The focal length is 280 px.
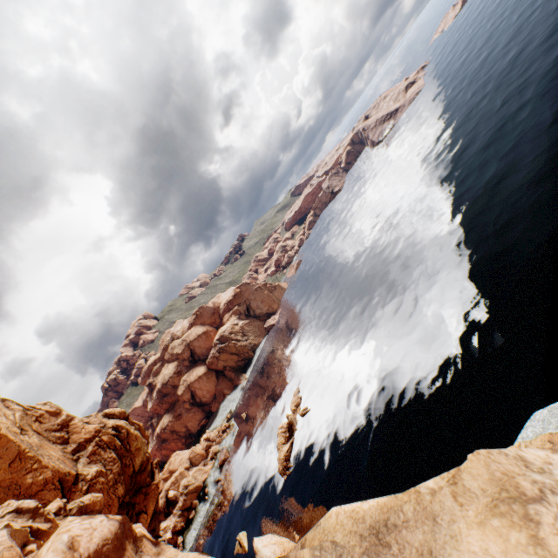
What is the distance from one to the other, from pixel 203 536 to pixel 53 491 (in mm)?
43423

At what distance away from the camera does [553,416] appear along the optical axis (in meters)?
22.2

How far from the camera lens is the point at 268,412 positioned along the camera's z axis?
6856 cm

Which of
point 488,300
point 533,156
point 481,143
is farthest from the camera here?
point 481,143

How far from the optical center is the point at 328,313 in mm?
71812

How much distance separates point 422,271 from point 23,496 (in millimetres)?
60643

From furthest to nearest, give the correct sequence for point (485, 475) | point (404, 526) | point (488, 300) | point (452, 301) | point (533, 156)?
1. point (533, 156)
2. point (452, 301)
3. point (488, 300)
4. point (404, 526)
5. point (485, 475)

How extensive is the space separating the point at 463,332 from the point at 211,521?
66080mm

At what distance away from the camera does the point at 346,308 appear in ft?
212

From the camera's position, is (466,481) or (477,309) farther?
(477,309)

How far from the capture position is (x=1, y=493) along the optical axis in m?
28.8

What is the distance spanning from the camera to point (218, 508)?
6228cm

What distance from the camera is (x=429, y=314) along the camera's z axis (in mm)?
40875

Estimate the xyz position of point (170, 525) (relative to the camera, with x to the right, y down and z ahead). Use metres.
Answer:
(-26.75, 60.69, 68.75)

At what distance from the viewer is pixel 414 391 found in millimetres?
35375

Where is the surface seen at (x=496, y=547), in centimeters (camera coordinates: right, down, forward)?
(259, 320, 332)

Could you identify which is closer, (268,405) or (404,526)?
(404,526)

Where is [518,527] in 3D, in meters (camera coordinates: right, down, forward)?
(2.84, 2.95, 3.31)

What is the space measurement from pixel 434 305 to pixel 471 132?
151ft

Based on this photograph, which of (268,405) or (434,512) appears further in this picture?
(268,405)

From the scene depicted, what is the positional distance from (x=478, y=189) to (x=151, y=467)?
74528 millimetres

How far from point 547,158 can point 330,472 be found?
5349 cm

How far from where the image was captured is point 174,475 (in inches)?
2938
